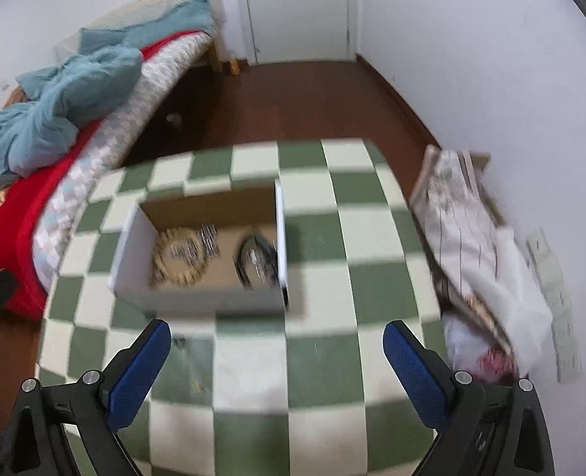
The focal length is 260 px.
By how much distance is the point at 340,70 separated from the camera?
1.782m

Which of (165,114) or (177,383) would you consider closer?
(177,383)

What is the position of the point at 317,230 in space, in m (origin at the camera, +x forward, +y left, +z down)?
(0.332, -0.032, -0.010)

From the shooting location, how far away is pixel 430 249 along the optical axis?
0.651 m

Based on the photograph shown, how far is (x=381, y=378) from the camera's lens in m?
0.228

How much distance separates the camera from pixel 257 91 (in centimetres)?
155.7

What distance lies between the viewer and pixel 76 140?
0.458 metres

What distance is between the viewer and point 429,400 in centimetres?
6.4

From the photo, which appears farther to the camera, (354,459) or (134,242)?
(134,242)

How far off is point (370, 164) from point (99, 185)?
529 mm

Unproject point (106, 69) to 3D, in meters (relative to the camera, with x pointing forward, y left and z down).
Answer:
(0.418, 0.462, -0.442)

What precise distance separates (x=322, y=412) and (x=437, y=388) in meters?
0.196

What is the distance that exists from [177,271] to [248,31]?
2207 mm

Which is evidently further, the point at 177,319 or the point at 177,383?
the point at 177,319

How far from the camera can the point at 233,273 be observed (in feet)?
0.982

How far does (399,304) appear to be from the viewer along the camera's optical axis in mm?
272

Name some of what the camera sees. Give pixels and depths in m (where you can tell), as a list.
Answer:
- black bracelet (256, 257)
- small dark ring (180, 343)
- open cardboard box (134, 245): 0.266 m
- wooden bead bracelet (178, 257)
- white door (299, 11)
- green-and-cream checkered table (320, 383): 0.229 m

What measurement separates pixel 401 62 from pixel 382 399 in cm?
168.7
